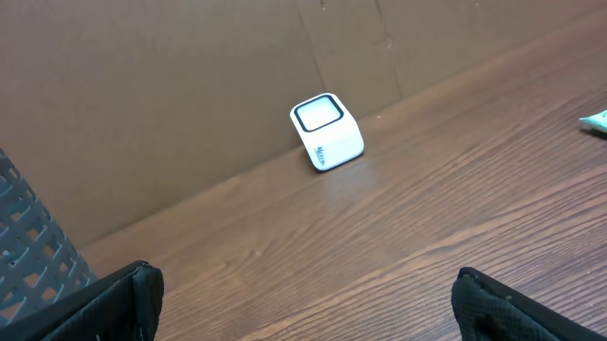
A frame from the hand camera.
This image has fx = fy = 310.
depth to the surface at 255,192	54 centimeters
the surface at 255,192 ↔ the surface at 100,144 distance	32 centimeters
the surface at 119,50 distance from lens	52 centimeters
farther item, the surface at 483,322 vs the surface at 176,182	the surface at 176,182
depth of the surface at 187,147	61 centimeters
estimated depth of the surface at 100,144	58 centimeters
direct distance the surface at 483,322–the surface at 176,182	64 centimeters
